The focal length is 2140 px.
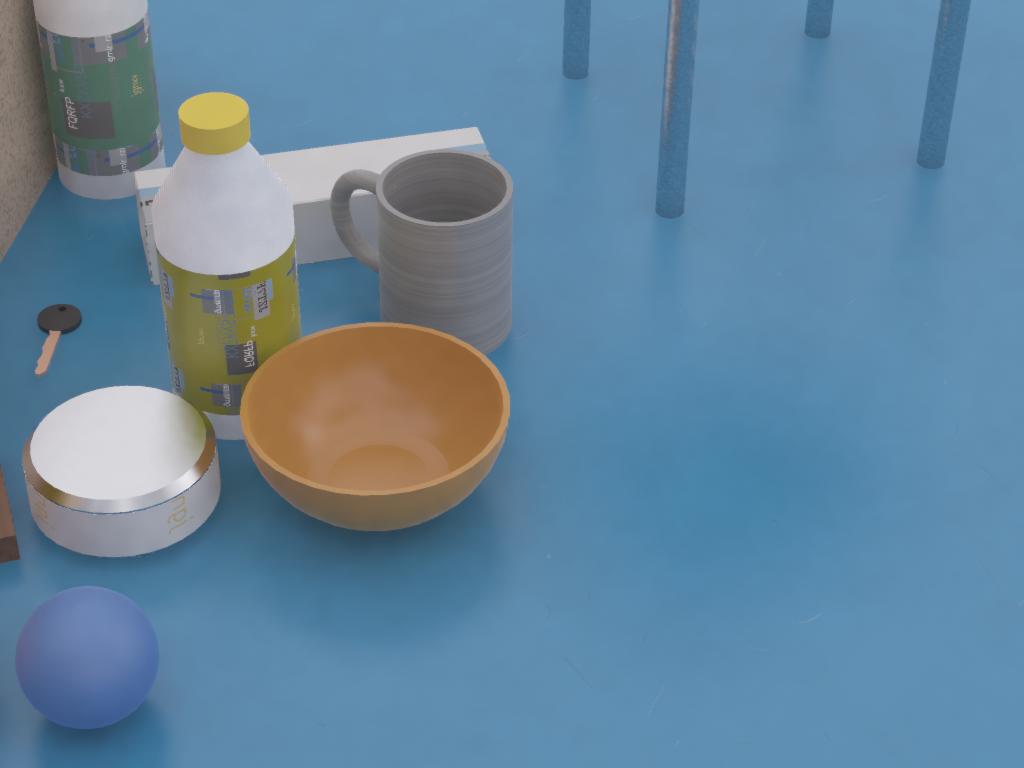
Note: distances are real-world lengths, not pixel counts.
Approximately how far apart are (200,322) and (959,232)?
42.0cm

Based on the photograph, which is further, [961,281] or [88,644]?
[961,281]

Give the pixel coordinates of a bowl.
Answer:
[375, 423]

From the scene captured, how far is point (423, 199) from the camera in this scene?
1.056m

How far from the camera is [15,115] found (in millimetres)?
1104

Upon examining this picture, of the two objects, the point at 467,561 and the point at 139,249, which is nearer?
the point at 467,561

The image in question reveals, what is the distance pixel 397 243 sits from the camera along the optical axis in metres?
1.010

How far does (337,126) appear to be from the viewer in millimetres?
1210

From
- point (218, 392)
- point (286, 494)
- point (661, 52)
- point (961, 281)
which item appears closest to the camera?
point (286, 494)

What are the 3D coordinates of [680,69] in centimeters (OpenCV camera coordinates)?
(8.5, -15.9, 108.4)

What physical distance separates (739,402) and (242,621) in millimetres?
268

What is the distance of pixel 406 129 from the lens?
3.963 ft

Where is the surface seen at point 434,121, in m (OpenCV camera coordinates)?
(-0.044, -0.149, 1.215)

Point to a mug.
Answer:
(437, 257)

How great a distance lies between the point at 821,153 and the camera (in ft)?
3.913

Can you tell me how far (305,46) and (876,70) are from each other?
0.339 m

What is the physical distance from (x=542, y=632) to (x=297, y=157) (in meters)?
0.330

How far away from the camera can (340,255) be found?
1109mm

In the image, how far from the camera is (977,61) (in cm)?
127.2
